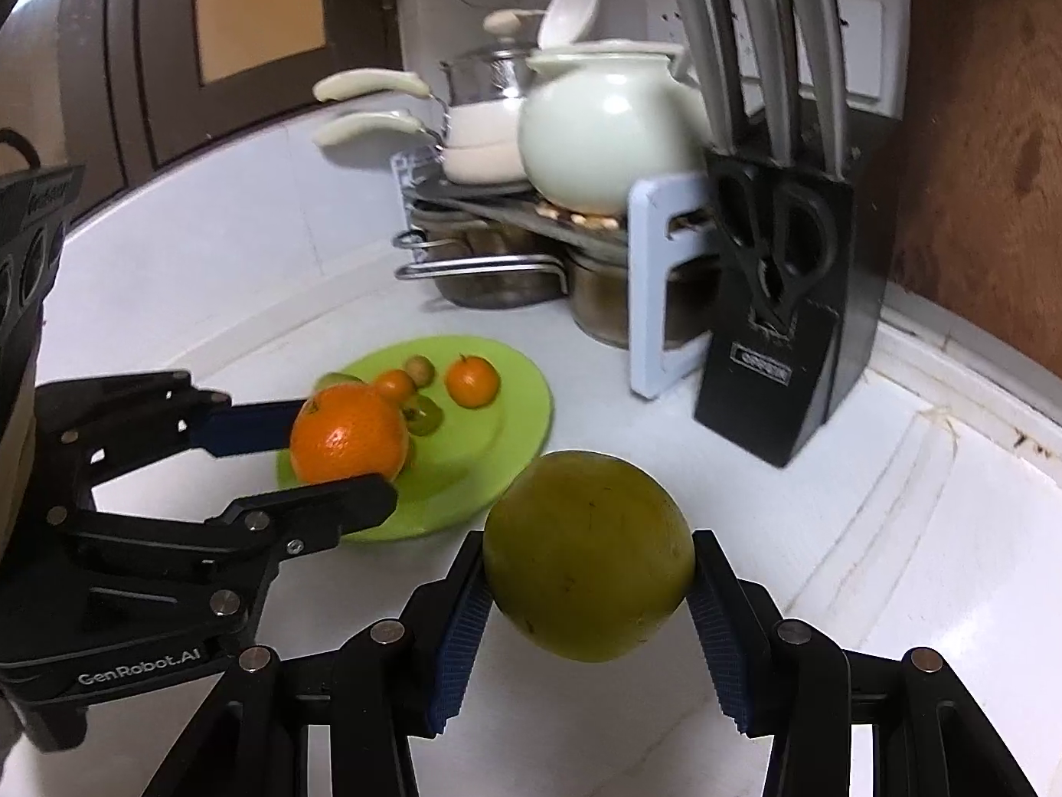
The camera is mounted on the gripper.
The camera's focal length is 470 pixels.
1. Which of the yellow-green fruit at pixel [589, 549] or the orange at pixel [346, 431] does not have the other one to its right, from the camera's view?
the yellow-green fruit
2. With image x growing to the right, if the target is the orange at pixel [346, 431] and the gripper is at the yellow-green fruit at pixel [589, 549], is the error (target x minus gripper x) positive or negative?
negative
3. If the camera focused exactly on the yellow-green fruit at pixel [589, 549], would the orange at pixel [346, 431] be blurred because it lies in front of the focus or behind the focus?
behind the focus
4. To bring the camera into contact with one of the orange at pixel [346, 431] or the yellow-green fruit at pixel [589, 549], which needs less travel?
the yellow-green fruit
